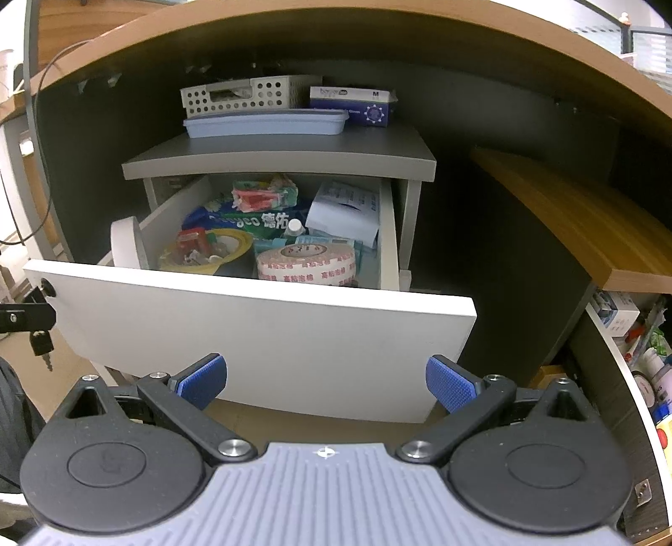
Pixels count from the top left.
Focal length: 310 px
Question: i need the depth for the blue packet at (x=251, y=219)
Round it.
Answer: Depth: 41 centimeters.

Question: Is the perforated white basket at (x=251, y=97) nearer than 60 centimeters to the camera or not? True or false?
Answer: True.

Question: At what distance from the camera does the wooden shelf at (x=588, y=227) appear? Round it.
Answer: The wooden shelf at (x=588, y=227) sits about 26 centimeters away.

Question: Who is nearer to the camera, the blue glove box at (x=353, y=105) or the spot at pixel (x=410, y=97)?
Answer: I'd say the blue glove box at (x=353, y=105).

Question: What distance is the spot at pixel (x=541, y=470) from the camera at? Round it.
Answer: It's 4 centimeters away.

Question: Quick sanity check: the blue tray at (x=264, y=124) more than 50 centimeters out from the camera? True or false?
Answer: False.

